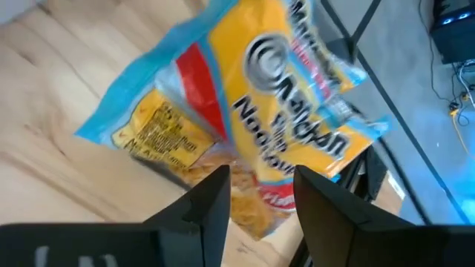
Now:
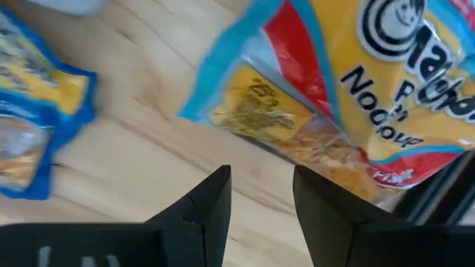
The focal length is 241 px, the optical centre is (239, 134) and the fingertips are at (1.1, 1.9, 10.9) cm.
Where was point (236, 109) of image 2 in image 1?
[142, 130]
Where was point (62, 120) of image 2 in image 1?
out of view
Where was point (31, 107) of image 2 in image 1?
out of view
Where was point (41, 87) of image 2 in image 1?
out of view
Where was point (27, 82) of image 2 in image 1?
out of view
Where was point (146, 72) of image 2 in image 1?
[45, 99]
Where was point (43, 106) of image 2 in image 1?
out of view
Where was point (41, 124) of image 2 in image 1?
out of view
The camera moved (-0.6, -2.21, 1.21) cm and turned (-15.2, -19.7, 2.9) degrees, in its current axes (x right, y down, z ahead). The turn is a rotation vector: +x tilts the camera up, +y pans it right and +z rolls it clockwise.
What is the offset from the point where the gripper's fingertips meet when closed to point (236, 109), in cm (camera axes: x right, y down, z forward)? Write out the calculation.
In image 1: (142, 130)
Lens distortion: small
Without the rotation = (142, 130) rotated by (15.2, 19.7, -2.9) degrees = (227, 69)
Shift in y = 69 - 109 = -40 px
Pixels from centre = 69 - 134 = -65 px
Depth = (focal length * move down - pixels from centre * move ahead) / shift = (241 * (-2.21) - (-65) * 1.21) / (-40) = (-532.61 - (-78.65)) / (-40) = -453.96 / (-40) = 11.3 cm
Right of the camera = (x - centre x) * depth / focal length = (236 - 239) * 11.3 / 241 = -0.1 cm
Down from the camera = (y - centre y) * depth / focal length = (109 - 134) * 11.3 / 241 = -1.2 cm
Offset = (right, down, depth) - fingertips = (-0.1, -1.2, 11.3) - (1.1, 1.9, 10.9) = (-1.2, -3.1, 0.4) cm
If I closed now, would that point be between the fingertips? no
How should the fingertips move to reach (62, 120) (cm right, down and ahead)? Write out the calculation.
In image 1: out of view, so can't triangulate
Estimated depth ~ 16.8 cm
Right of the camera ~ -12.5 cm
Down from the camera ~ -1.0 cm
Offset = (right, down, depth) - fingertips = (-12.5, -1.0, 16.8) - (1.1, 1.9, 10.9) = (-13.6, -2.9, 5.9) cm
If I closed now, would that point be between the fingertips? no
